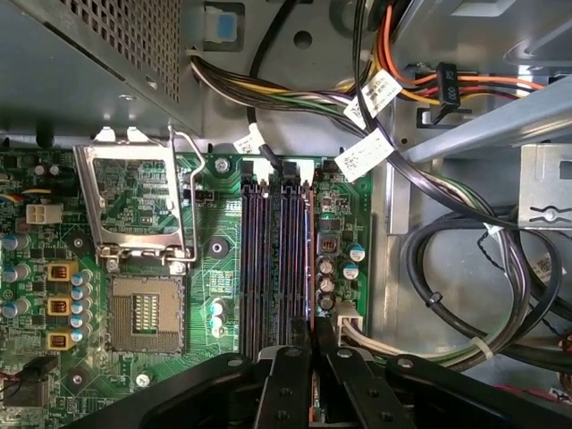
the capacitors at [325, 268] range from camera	17.6 centimeters
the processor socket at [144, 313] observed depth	18.9 centimeters
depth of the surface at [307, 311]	17.7 centimeters
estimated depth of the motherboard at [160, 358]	19.0 centimeters
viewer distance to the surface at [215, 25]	19.2 centimeters
